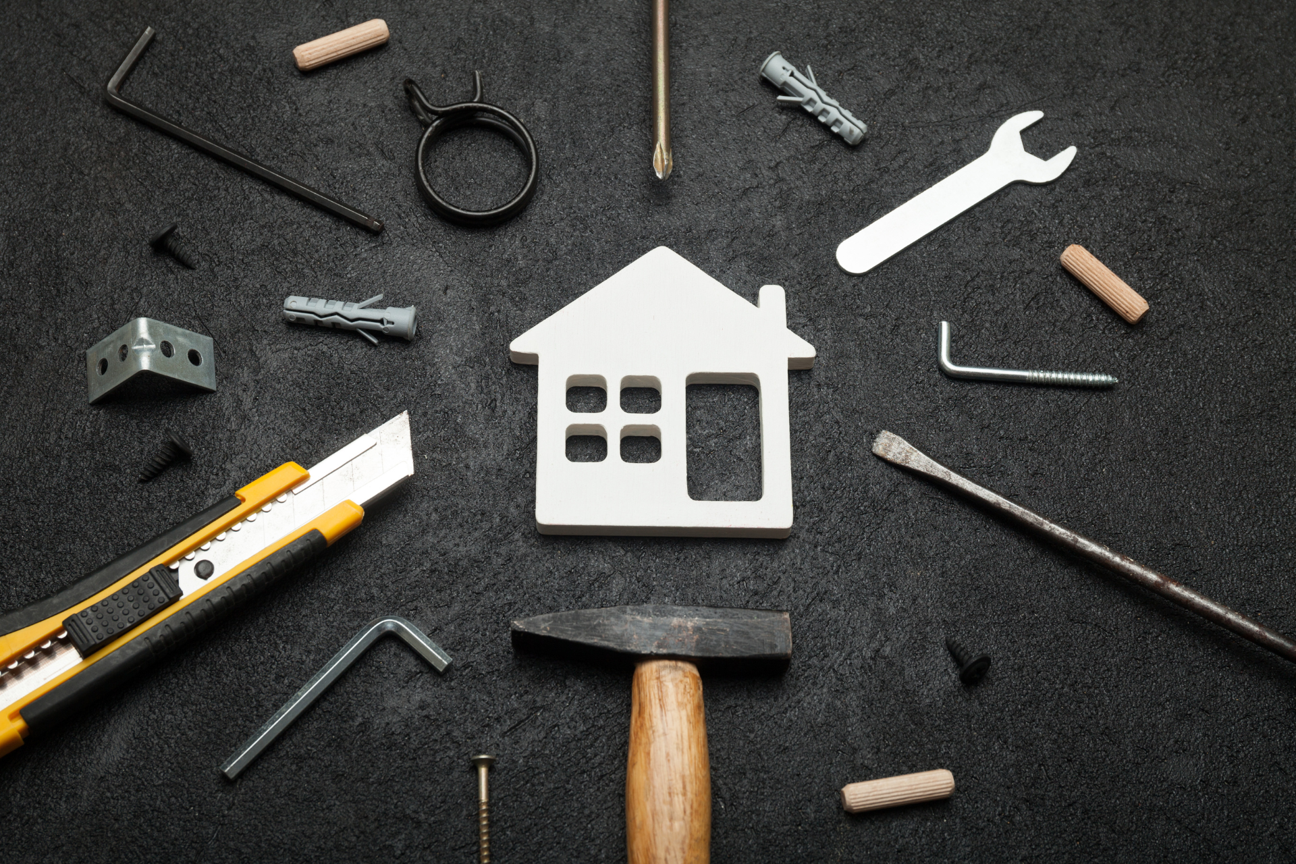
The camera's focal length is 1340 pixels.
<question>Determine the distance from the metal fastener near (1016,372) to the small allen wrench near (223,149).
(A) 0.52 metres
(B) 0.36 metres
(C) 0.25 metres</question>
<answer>C</answer>
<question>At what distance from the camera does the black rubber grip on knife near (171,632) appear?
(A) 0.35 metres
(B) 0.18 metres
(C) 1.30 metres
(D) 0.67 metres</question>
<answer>A</answer>
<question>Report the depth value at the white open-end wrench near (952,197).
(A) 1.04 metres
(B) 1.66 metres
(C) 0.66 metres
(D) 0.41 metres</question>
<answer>D</answer>
